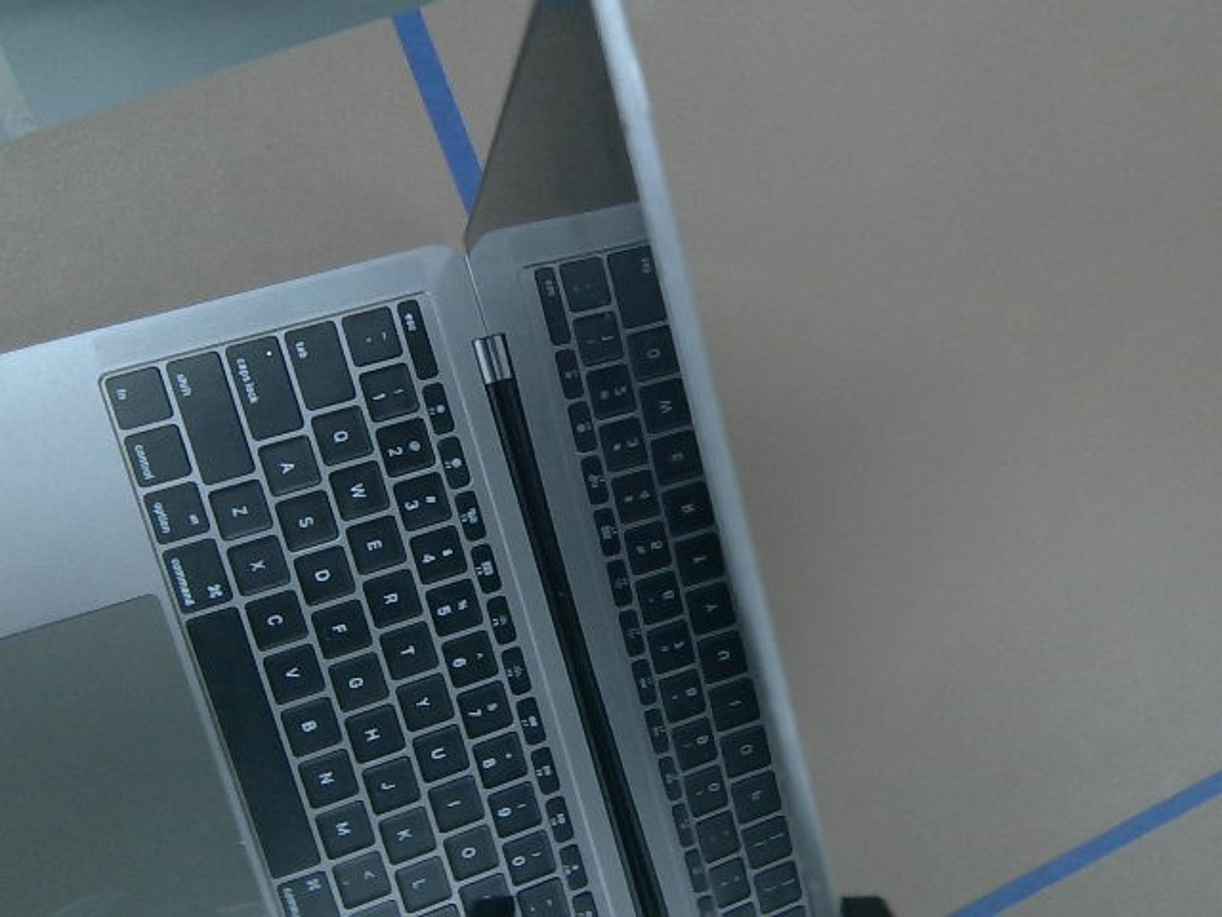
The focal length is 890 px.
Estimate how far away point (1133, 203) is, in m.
0.36
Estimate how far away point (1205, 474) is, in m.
0.38
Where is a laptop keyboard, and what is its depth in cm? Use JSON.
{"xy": [298, 457], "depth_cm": 26.7}
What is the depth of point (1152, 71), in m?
0.36
